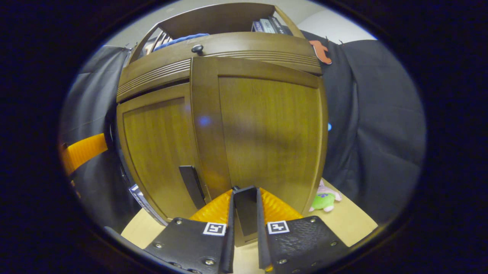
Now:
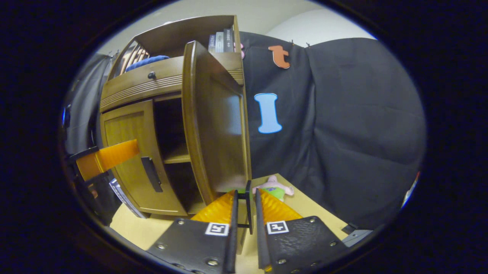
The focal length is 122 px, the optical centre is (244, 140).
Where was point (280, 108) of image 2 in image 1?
[330, 105]
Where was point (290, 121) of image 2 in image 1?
[338, 120]
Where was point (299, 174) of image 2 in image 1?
[338, 177]
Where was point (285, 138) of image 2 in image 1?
[333, 138]
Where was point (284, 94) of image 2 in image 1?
[331, 90]
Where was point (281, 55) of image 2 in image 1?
[322, 50]
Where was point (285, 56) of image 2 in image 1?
[325, 52]
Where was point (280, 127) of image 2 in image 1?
[330, 125]
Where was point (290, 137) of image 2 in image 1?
[337, 137]
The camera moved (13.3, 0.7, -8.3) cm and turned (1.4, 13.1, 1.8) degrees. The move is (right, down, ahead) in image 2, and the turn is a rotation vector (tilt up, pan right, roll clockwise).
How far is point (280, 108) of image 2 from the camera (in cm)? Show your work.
Same point in image 1: (330, 105)
Lens distortion: too large to triangulate
Estimated depth ≈ 88.5 cm
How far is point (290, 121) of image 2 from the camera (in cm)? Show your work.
Same point in image 1: (338, 120)
Lens distortion: too large to triangulate
Estimated depth ≈ 92.0 cm
